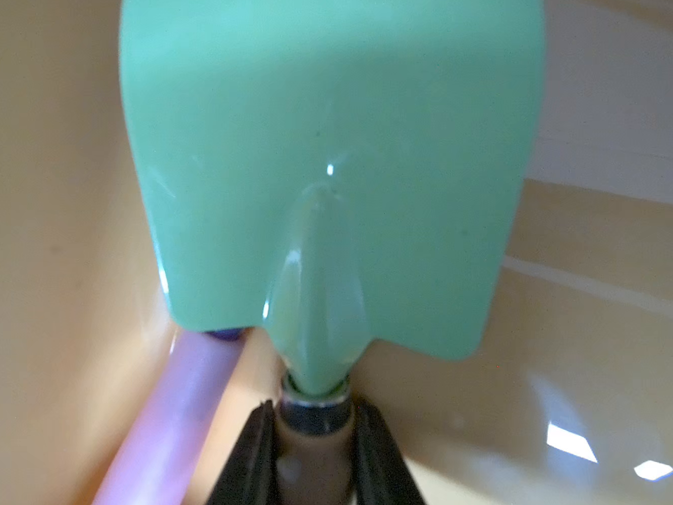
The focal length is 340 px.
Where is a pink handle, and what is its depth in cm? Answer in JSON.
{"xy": [137, 501], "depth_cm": 8.7}
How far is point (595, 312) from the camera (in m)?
0.070
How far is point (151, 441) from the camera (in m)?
0.087
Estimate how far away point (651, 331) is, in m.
0.068
